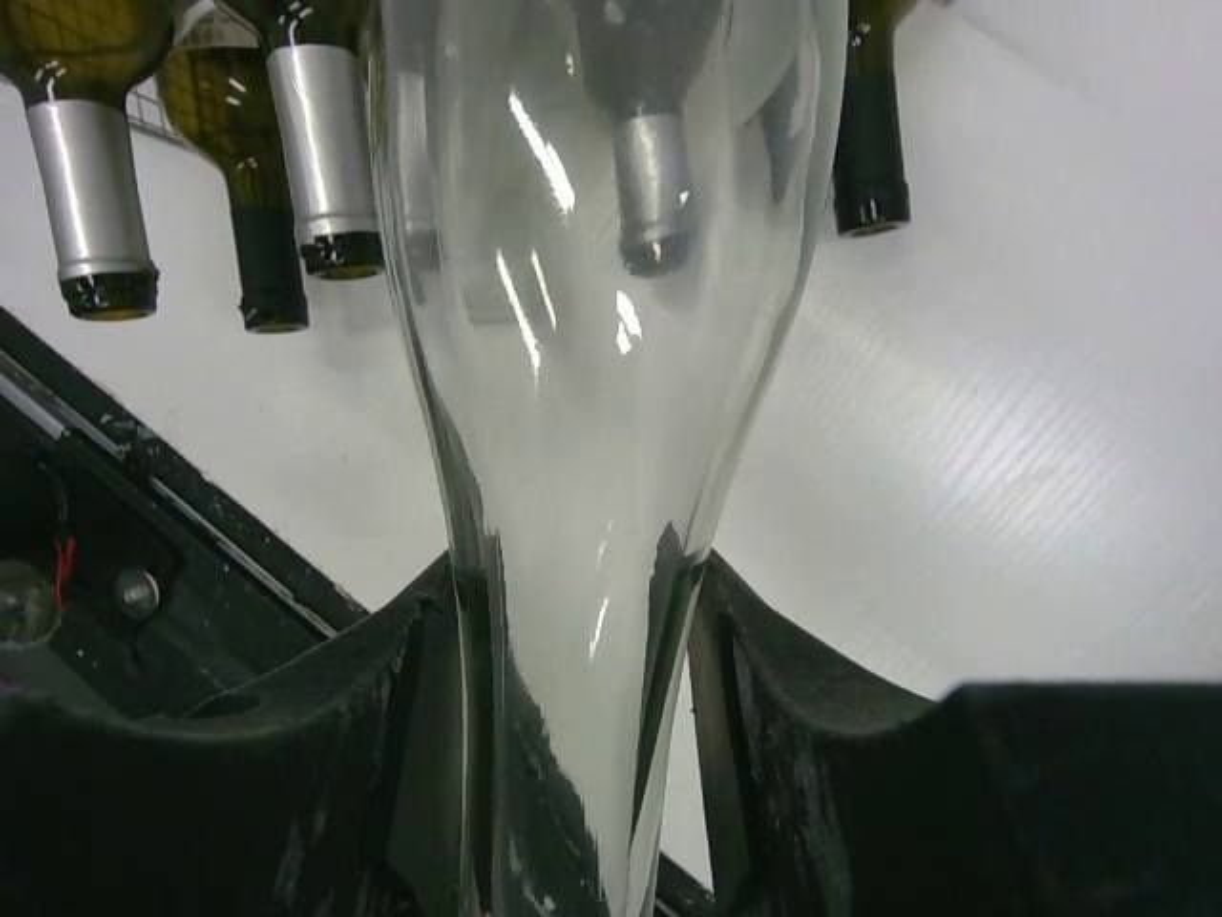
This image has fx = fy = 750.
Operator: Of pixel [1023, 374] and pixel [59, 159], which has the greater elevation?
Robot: Pixel [59, 159].
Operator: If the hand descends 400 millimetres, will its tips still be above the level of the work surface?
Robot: No.
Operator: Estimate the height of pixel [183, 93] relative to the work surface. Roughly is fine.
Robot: 74 millimetres.
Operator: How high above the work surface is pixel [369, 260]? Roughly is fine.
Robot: 141 millimetres.
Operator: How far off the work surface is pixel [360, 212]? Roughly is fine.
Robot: 146 millimetres.
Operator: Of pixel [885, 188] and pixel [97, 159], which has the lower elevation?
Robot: Pixel [885, 188].
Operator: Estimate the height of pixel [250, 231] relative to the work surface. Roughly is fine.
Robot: 57 millimetres.
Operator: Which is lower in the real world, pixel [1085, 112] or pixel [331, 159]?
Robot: Pixel [1085, 112].
